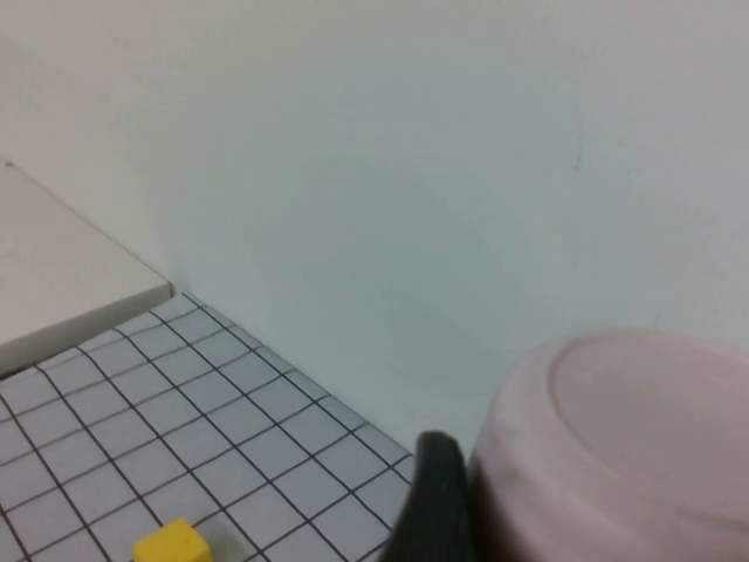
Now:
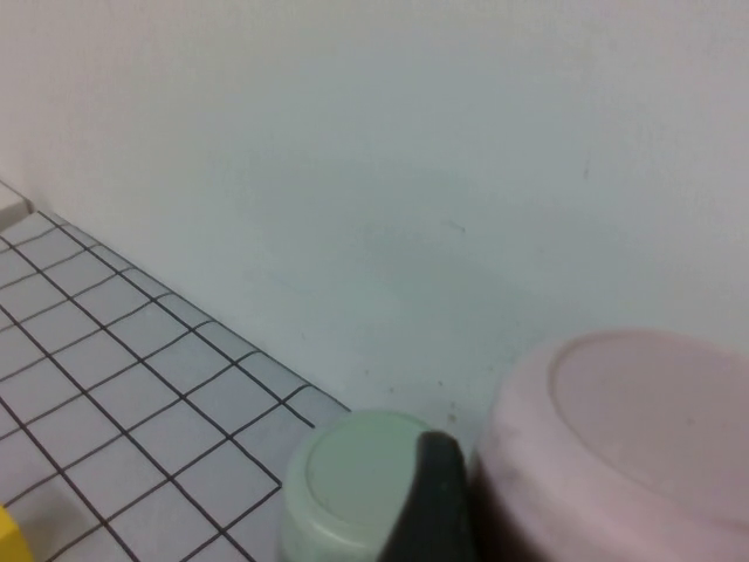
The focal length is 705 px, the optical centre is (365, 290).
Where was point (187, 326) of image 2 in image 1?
[311, 398]
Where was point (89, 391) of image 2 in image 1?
[238, 446]
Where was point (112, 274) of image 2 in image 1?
[248, 351]
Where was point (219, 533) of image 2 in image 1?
out of view
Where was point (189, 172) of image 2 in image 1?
[330, 279]
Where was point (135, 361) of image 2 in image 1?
[272, 424]
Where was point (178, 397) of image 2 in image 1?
[308, 456]
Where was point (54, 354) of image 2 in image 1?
[208, 414]
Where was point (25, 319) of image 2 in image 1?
[182, 383]
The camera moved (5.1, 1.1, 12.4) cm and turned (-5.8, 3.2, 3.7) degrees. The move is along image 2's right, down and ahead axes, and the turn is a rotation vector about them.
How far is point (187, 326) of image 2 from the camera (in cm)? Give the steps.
In image 1: (311, 398)
Lens distortion: small
Without the rotation = (311, 398) rotated by (5.8, -3.2, -3.7) degrees = (277, 331)
Disparity in x = 277 - 187 = 90 px
Pixels from centre = 277 - 365 = -88 px
Depth = (focal length * move right - pixels from centre * move ahead) / disparity = (705 * 5.1 - (-88) * 12.4) / 90 = (3595.5 - (-1091.2)) / 90 = 4686.7 / 90 = 52.1 cm
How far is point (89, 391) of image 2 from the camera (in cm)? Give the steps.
In image 1: (238, 446)
Lens distortion: small
Without the rotation = (238, 446) rotated by (5.8, -3.2, -3.7) degrees = (208, 383)
Disparity in x = 208 - 89 = 119 px
Pixels from centre = 208 - 365 = -157 px
Depth = (focal length * move right - pixels from centre * move ahead) / disparity = (705 * 5.1 - (-157) * 12.4) / 119 = (3595.5 - (-1946.8)) / 119 = 5542.3 / 119 = 46.6 cm
